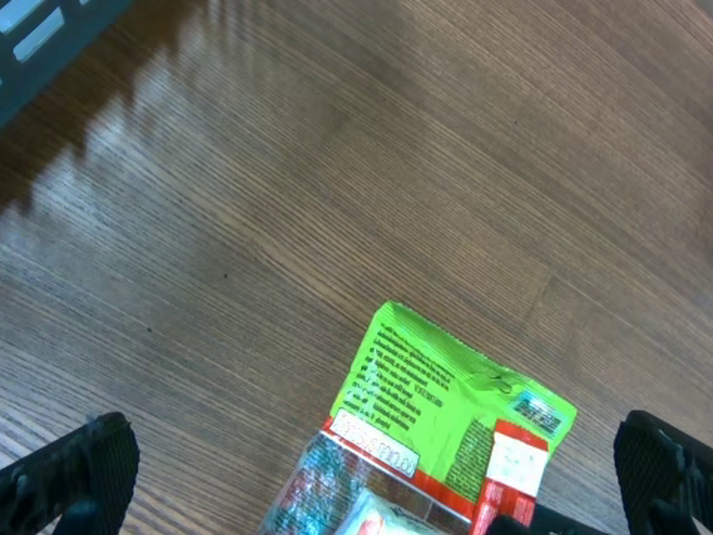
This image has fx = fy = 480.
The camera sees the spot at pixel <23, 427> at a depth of 22cm.
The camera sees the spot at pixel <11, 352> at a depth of 23cm.
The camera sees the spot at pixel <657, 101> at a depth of 36cm.
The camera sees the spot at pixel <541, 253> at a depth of 31cm.
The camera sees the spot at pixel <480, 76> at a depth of 32cm.
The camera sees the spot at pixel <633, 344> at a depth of 32cm.
